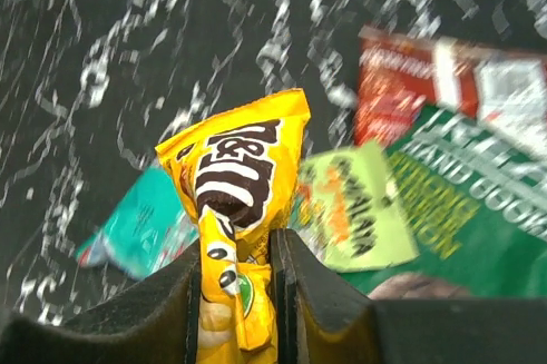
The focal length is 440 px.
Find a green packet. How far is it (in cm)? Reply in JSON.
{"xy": [348, 214], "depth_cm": 28.4}
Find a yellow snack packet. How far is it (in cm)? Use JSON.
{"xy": [231, 164], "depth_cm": 13.8}
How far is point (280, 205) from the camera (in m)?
0.136
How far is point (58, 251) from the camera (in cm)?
32.0
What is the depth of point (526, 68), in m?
0.358
